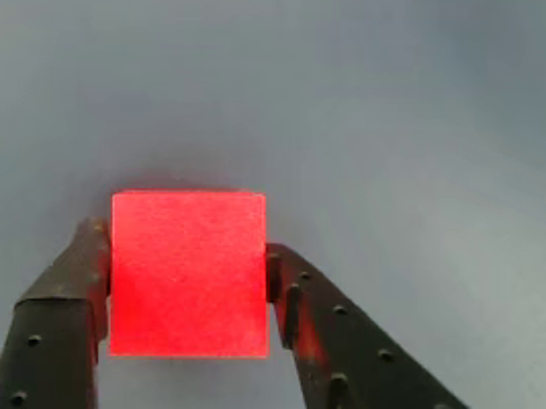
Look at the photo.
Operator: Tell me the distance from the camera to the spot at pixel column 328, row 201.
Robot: 0.177 meters from the camera.
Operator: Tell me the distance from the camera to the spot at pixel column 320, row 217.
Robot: 0.176 meters from the camera.
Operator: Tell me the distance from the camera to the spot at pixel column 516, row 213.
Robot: 0.188 meters from the camera.
